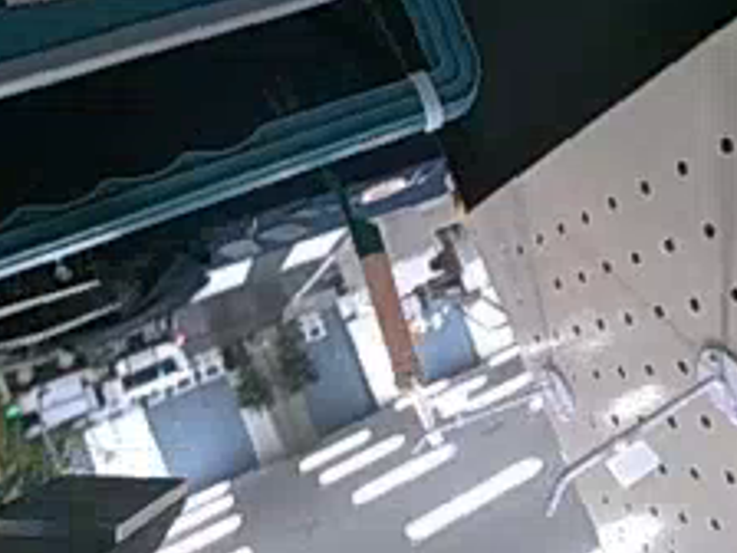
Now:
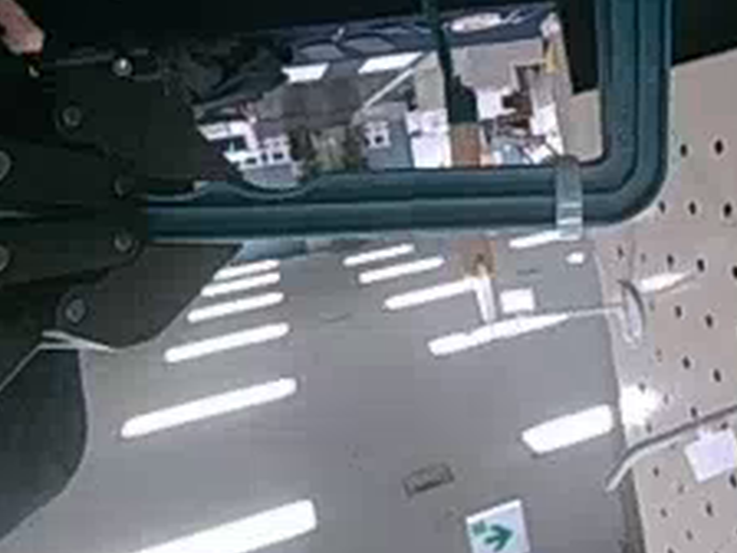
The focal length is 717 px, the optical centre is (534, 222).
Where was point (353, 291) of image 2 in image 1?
[316, 495]
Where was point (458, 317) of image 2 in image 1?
[430, 496]
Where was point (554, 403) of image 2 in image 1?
out of view
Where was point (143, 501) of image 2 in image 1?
out of view
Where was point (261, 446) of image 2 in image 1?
out of view
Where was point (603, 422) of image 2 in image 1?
out of view
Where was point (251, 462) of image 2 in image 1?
out of view
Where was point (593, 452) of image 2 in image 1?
out of view
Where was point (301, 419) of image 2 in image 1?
out of view
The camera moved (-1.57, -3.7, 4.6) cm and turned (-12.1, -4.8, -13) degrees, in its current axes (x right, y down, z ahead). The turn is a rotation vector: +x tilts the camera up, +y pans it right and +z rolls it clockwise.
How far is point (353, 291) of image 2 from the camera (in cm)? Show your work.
Same point in image 1: (316, 495)
Lens distortion: small
With the camera's turn undone = (316, 495) rotated by (12.1, 4.8, 13) degrees = (353, 285)
Parallax in y = 285 − 291 = -6 px, too small to triangulate
Depth ≈ 469.8 cm
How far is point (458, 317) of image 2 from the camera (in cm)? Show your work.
Same point in image 1: (430, 496)
Lens distortion: small
With the camera's turn undone = (430, 496) rotated by (12.1, 4.8, 13) degrees = (456, 311)
Parallax in y = 311 − 317 = -6 px, too small to triangulate
Depth ≈ 446.9 cm
